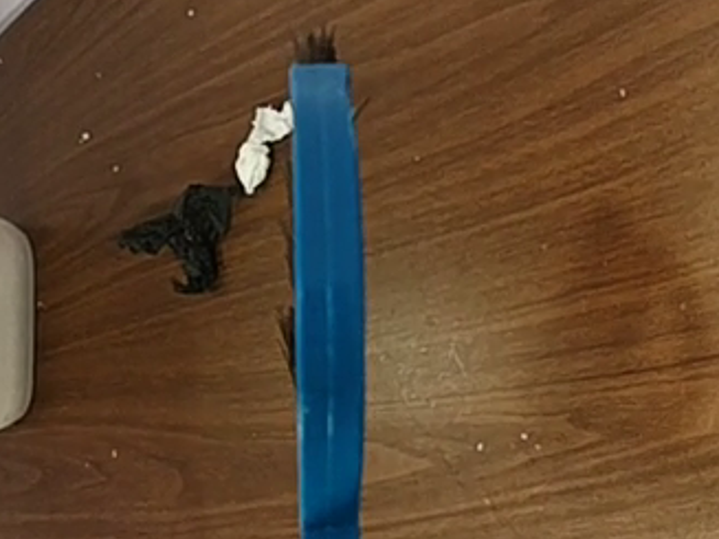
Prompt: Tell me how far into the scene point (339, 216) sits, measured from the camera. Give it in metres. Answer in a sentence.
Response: From where the picture was taken, point (339, 216) is about 0.086 m away.

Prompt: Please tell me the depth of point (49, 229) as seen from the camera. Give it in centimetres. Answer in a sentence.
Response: Relative to the camera, point (49, 229) sits at a depth of 56.1 cm.

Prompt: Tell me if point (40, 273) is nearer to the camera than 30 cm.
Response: No.

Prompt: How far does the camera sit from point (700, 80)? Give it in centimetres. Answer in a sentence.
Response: Point (700, 80) sits 26.8 cm from the camera.

